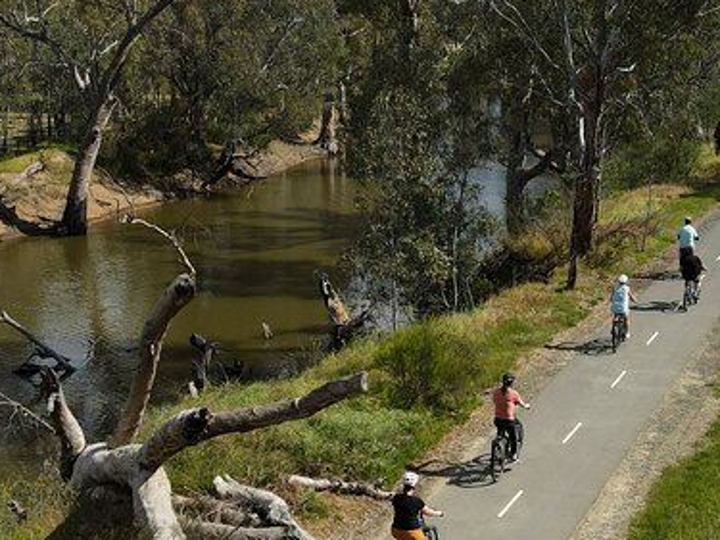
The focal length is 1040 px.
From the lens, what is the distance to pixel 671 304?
2608 cm

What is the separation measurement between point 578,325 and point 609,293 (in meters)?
3.14

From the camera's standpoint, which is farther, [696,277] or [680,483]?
[696,277]

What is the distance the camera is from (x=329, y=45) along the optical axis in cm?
6431

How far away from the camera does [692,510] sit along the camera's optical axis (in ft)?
49.3

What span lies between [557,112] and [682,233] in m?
12.4

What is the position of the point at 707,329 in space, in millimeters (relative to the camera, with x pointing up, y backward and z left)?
(-1332, -24061, -7870)

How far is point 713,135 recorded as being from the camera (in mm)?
54072

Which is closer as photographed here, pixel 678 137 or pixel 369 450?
pixel 369 450

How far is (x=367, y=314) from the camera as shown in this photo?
2904 cm

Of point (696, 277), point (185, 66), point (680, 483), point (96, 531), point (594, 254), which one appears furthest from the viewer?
point (185, 66)

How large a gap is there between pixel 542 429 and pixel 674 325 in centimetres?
752

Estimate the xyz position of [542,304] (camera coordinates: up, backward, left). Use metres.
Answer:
(-0.84, -26.20, -4.52)

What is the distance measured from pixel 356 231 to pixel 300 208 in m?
7.20

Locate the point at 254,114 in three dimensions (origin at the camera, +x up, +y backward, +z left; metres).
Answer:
(9.22, -61.36, 6.26)

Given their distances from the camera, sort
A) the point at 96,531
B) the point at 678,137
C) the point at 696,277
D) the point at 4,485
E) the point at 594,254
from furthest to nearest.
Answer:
the point at 678,137 → the point at 594,254 → the point at 696,277 → the point at 4,485 → the point at 96,531

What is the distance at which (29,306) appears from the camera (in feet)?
117

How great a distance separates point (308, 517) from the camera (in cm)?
1469

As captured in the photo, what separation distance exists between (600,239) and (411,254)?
7053mm

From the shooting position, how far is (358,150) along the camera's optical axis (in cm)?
3044

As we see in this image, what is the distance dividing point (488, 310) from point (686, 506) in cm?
1095

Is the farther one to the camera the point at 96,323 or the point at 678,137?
the point at 678,137

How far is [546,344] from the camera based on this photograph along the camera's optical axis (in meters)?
23.1
